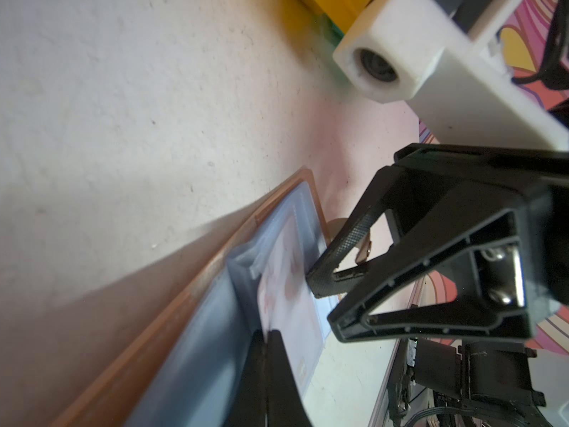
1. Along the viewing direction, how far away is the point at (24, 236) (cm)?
Approx. 4.6cm.
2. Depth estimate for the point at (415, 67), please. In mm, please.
Approx. 92mm.
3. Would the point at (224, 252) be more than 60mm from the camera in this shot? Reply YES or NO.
YES.
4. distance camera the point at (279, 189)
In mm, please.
Approx. 120mm.
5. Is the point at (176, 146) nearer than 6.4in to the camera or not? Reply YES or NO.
YES.
